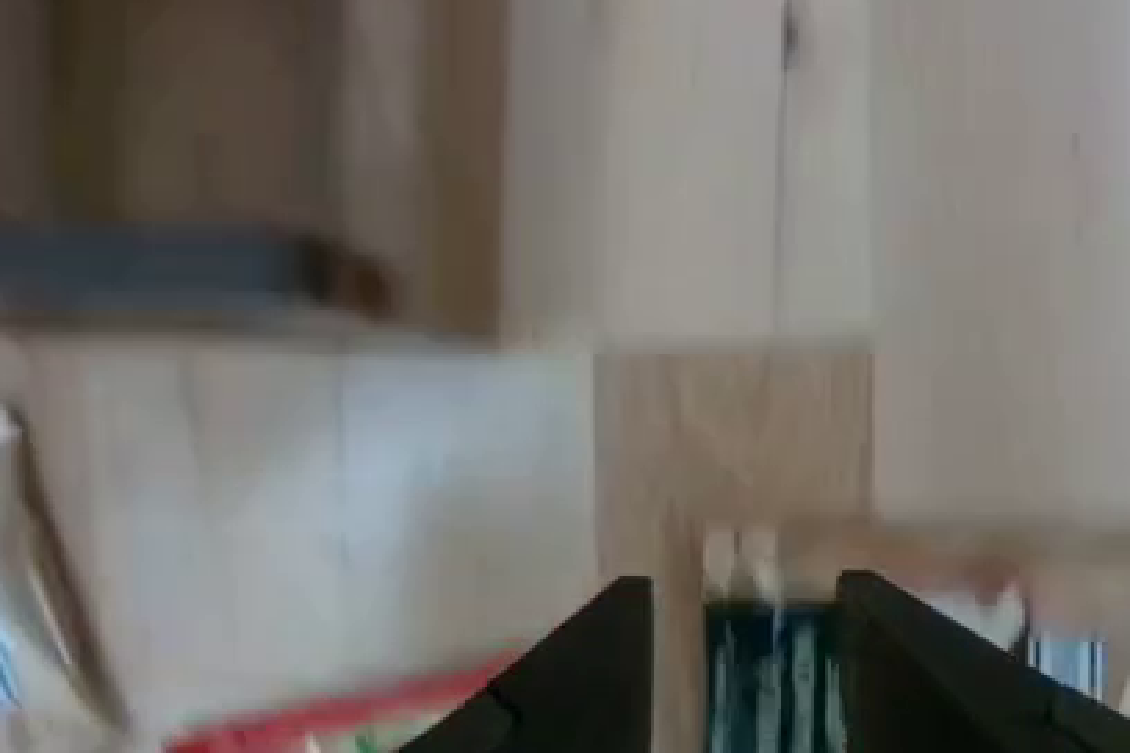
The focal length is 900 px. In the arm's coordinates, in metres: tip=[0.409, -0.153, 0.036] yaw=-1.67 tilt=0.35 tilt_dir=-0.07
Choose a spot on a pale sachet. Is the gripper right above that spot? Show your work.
Pale sachet: pixel (774, 737)
Going straight down, the gripper lands at: (736, 580)
Gap right in the picture: about 0.007 m
Gap up in the picture: about -0.026 m
Picture right, in the arm's axes = (cos(yaw), sin(yaw)) = (cos(-1.67), sin(-1.67)) = (-0.099, -0.995)
Picture up, in the arm's axes = (-sin(yaw), cos(yaw)) = (0.995, -0.099)
Move = gap right * picture right + gap up * picture up = 0.007 * (-0.099, -0.995) + (-0.026) * (0.995, -0.099) = (-0.027, -0.004) m
Goal = tip + move = (0.409, -0.153) + (-0.027, -0.004) = (0.382, -0.157) m
Length of the move = sqrt((-0.027)^2 + (-0.004)^2) = 0.027 m
Lined up (within 0.02 m)? 0.027 >= 0.02, so no
